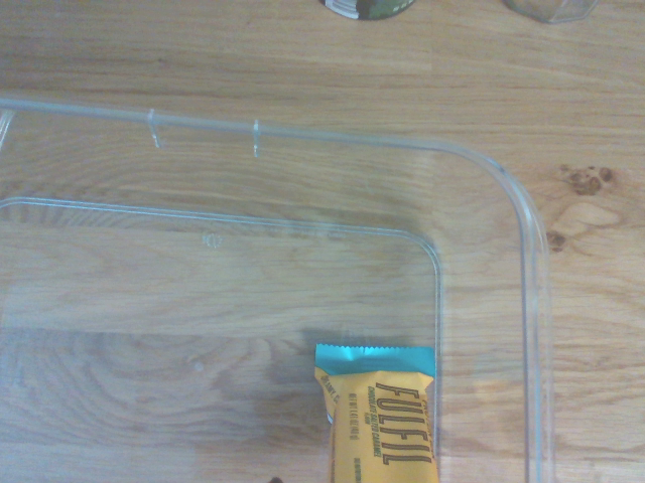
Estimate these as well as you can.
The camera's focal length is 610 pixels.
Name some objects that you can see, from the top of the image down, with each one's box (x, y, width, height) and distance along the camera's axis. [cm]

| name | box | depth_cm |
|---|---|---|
| clear plastic container | [0, 99, 554, 384] | 29.4 |
| yellow protein bar | [315, 345, 123, 138] | 25.7 |

